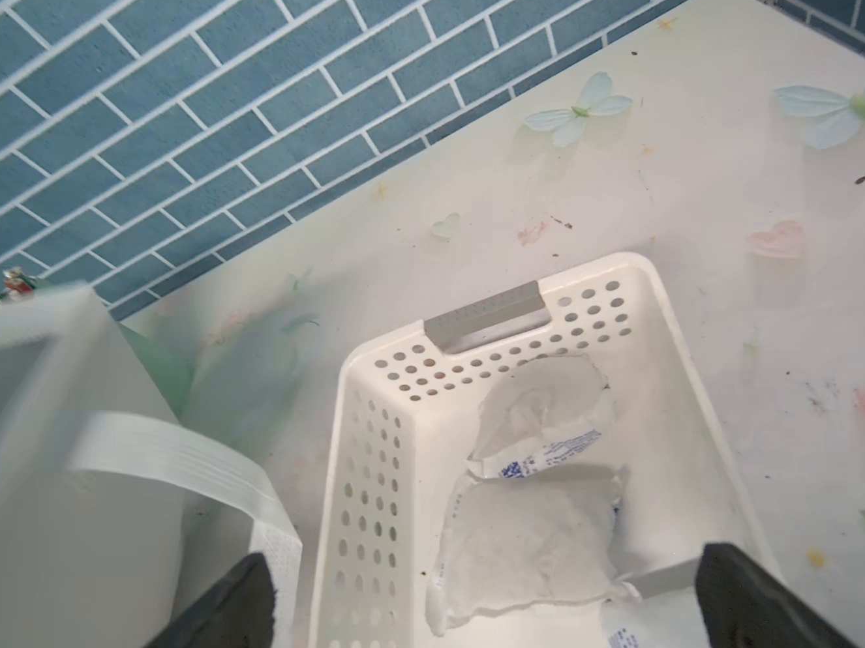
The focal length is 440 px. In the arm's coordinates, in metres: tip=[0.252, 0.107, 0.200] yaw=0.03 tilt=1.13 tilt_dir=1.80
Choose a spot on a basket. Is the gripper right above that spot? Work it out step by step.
Basket: pixel (417, 377)
Going straight down, the gripper lands at: (619, 622)
Gap right in the image ≈ -0.118 m
Gap up in the image ≈ 0.145 m
Image right, in the arm's axes = (cos(yaw), sin(yaw)) = (cos(0.03), sin(0.03)) = (1.000, 0.030)
Image up, in the arm's axes = (-sin(yaw), cos(yaw)) = (-0.030, 1.000)
Move = gap right * image right + gap up * image up = -0.118 * (1.000, 0.030) + 0.145 * (-0.030, 1.000) = (-0.122, 0.141) m
Goal = tip + move = (0.252, 0.107) + (-0.122, 0.141) = (0.130, 0.248) m
Length of the move = sqrt((-0.122)^2 + 0.141^2) = 0.186 m
Lined up (within 0.02 m)? 0.186 >= 0.02, so no
